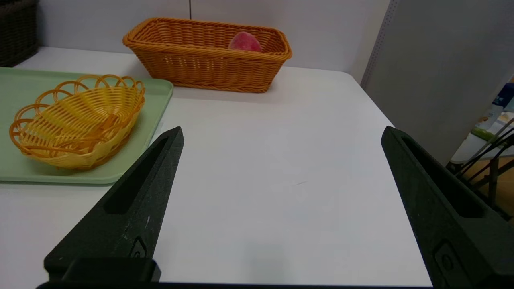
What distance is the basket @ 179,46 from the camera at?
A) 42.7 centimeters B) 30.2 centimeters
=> A) 42.7 centimeters
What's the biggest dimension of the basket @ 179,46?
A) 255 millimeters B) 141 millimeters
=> A) 255 millimeters
